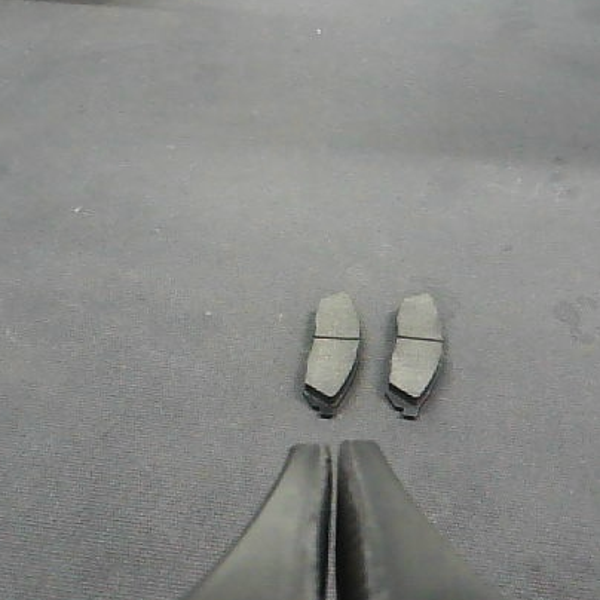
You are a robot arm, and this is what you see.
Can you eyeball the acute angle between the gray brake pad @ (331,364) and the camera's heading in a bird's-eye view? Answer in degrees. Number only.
9
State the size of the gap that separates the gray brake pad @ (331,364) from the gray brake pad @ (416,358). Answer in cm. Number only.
2.3
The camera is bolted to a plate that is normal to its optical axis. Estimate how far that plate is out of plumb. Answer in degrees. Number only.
44
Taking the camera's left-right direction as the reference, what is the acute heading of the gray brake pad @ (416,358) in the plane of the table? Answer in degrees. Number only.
79
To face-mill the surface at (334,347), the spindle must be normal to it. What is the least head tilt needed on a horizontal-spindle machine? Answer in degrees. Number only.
87
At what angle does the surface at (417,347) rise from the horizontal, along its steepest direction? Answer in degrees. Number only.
1
